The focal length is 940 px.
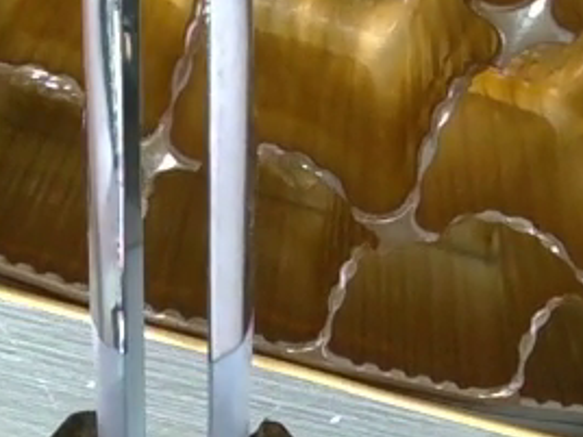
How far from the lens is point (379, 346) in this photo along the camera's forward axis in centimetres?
19.6

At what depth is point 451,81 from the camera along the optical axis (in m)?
0.156

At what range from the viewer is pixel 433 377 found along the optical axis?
199 millimetres

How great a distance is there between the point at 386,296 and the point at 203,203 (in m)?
0.043

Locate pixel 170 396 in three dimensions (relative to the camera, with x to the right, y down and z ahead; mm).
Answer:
(-40, 58, 302)

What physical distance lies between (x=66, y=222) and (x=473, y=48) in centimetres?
8.5

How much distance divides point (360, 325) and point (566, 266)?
0.136 ft

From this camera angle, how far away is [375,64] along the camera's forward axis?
0.186m

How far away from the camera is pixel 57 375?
0.297 m

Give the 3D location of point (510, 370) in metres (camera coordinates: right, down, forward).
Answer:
(0.045, 0.032, 0.201)

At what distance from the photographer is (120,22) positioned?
0.099m

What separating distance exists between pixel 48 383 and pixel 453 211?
0.589 ft

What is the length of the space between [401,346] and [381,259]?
19mm

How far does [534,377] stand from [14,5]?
128mm

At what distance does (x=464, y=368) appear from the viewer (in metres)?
0.200

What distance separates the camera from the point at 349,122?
17.3 cm

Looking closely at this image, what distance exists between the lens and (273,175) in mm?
190

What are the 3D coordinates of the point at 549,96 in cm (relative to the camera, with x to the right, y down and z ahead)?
(4.9, -2.3, 19.2)
